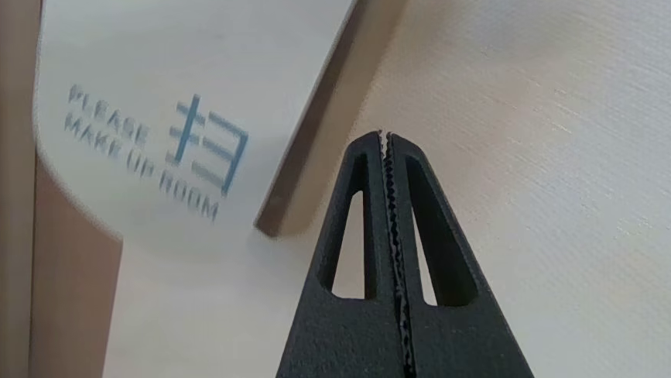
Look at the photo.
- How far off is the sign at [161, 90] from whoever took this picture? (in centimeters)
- It's roughly 14 cm from the lens.
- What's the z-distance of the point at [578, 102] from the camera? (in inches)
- Its depth is about 5 in.
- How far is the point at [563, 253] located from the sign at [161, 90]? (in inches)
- 5 in
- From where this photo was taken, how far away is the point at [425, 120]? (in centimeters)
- 16 cm or so.
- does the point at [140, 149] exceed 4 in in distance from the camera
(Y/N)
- Y
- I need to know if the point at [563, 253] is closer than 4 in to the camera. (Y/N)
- N
